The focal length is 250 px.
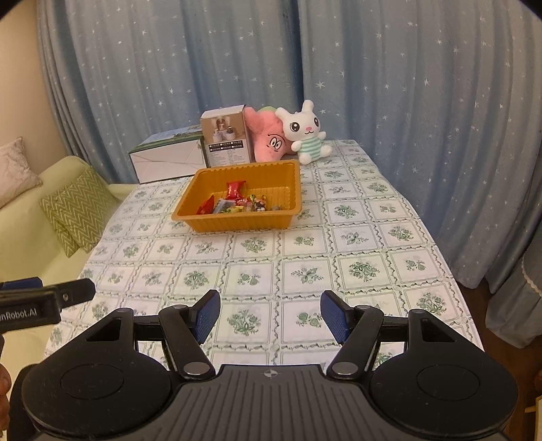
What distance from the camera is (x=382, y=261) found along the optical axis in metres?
0.421

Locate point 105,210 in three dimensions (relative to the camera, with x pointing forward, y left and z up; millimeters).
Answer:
(1205, 927, 135)

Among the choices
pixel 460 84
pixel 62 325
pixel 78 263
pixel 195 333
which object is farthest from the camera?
pixel 78 263

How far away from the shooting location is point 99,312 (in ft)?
1.313

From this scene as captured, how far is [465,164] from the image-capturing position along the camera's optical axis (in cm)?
81.7

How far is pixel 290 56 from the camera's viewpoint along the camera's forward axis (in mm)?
711

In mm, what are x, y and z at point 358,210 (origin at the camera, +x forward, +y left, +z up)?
(542, -197, 55)

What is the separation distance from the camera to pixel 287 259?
1.510 feet

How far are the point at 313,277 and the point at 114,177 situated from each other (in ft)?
4.986

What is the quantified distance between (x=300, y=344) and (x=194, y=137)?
0.654m

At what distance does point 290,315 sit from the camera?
369mm

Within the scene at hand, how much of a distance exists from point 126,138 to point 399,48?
1392 mm

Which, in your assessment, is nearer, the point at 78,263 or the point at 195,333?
the point at 195,333

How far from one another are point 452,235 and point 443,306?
3.335 feet

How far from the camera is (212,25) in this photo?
70.3cm

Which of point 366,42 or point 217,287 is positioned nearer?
point 217,287

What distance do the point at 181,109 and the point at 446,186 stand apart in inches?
48.34

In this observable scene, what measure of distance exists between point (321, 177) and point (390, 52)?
0.567 m

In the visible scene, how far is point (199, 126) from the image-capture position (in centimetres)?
82.8

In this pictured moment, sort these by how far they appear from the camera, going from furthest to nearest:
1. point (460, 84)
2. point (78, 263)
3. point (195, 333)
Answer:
point (78, 263)
point (460, 84)
point (195, 333)

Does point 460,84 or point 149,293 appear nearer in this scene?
point 149,293

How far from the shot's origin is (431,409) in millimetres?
36

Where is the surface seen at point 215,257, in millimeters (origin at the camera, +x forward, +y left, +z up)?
(487, 107, -45)
